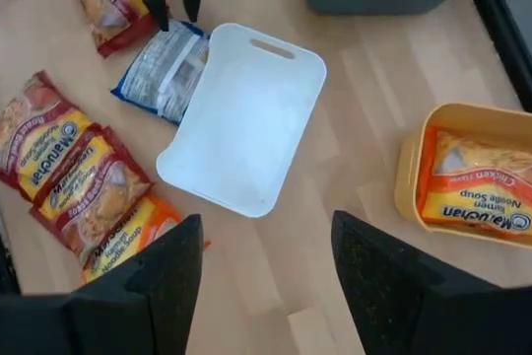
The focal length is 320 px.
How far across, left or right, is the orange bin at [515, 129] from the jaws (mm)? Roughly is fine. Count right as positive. 304
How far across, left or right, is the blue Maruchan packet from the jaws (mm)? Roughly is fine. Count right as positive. -114
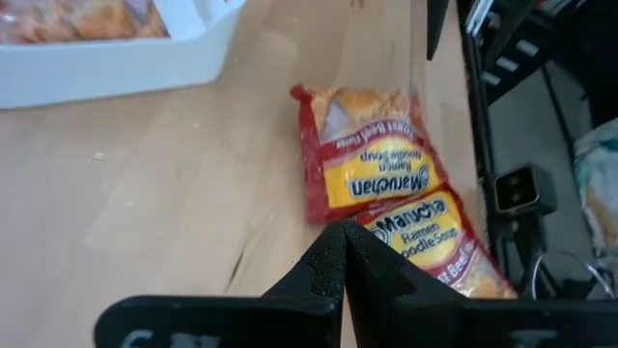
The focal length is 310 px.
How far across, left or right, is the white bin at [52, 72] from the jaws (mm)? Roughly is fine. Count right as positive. -181
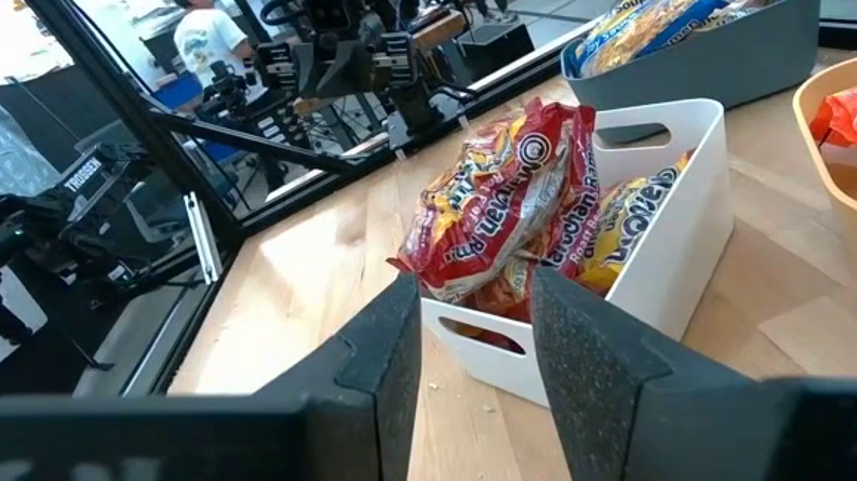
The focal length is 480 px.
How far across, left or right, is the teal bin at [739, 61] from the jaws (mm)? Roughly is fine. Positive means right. 248
